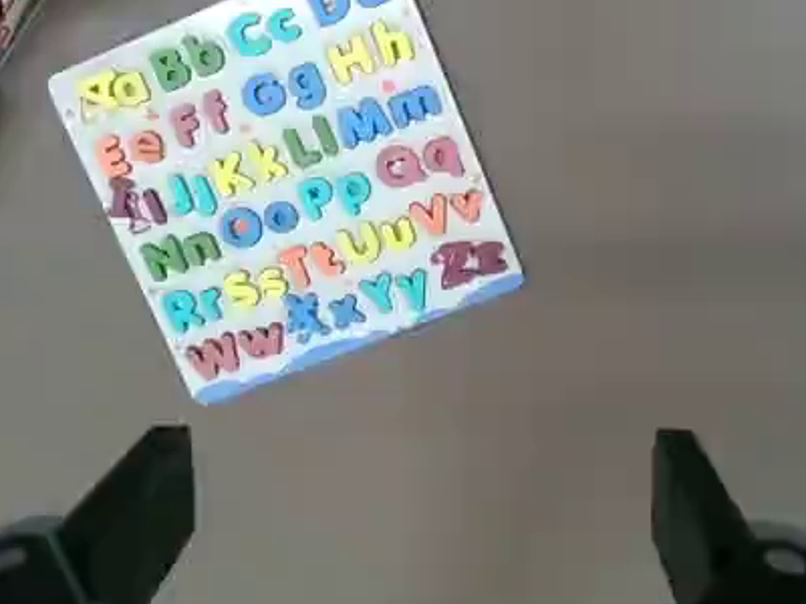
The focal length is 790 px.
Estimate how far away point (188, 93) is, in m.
0.626
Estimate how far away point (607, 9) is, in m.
0.616
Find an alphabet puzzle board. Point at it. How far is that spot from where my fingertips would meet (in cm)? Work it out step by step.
Where the fingertips would meet: pixel (427, 442), depth: about 15.6 cm
Alphabet puzzle board: pixel (275, 147), depth: about 63.1 cm
Ahead = object depth - fingertip depth = 63.1 - 15.6 = 47.5 cm
Right of the fingertips: about -14.8 cm
Down from the fingertips: about -8.3 cm
Straight-line distance = sqrt(ahead^2 + right^2 + down^2) = sqrt(47.5^2 + (-14.8)^2 + (-8.3)^2) = 50.4 cm
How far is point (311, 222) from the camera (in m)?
0.640
